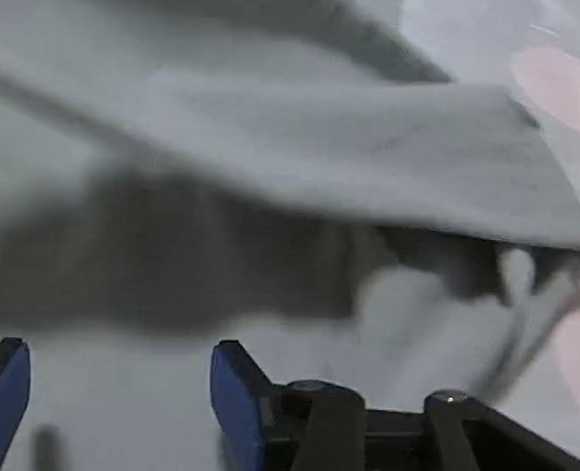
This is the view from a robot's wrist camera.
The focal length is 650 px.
3D distance between the spot at (x=489, y=144) and the spot at (x=482, y=363): 69 mm.
3D distance between the spot at (x=189, y=380) and the spot at (x=470, y=30): 253 mm.
3D distance between the spot at (x=498, y=274) and the spot at (x=310, y=186): 73 mm.
farthest of the spot at (x=310, y=186) and the spot at (x=470, y=30): The spot at (x=470, y=30).
sensor-to-spot at (x=482, y=363) distance: 203 mm.
depth to the spot at (x=498, y=274): 209 mm.
the spot at (x=189, y=380) observed depth: 191 mm.
camera range to the spot at (x=499, y=323): 210 mm.
